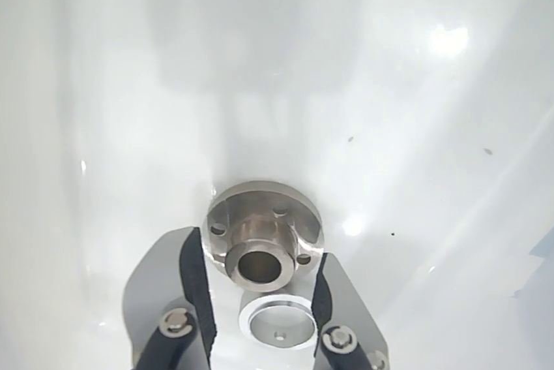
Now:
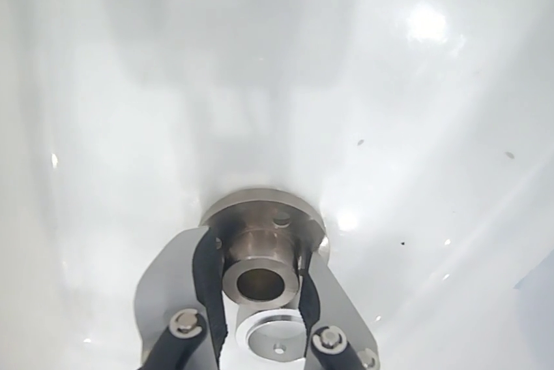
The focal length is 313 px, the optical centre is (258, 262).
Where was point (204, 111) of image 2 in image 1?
[215, 109]
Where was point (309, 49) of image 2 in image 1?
[306, 56]
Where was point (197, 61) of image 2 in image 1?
[209, 65]
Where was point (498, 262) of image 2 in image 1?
[486, 254]
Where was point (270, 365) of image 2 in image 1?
[271, 351]
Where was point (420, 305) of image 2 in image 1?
[412, 295]
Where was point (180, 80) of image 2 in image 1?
[194, 82]
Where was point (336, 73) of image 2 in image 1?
[330, 77]
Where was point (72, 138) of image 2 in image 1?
[98, 132]
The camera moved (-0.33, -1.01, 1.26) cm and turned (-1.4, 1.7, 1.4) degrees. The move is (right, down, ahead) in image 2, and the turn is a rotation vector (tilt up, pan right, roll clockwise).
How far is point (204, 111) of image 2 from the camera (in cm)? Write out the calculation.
Match in image 1: (215, 109)
Lens distortion: small
With the camera's turn undone = (215, 109) rotated by (1.4, -1.7, -1.4) degrees = (201, 100)
Parallax in y = 100 - 111 = -11 px
Pixels from centre = 100 - 262 = -162 px
Depth = (focal length * move down - pixels from centre * move ahead) / parallax = (313 * (-1.01) - (-162) * 1.26) / (-11) = (-316.13 - (-204.12)) / (-11) = -112.01 / (-11) = 10.2 cm
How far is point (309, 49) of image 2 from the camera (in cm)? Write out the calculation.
Match in image 1: (306, 56)
Lens distortion: too large to triangulate
Estimated depth ≈ 8.8 cm
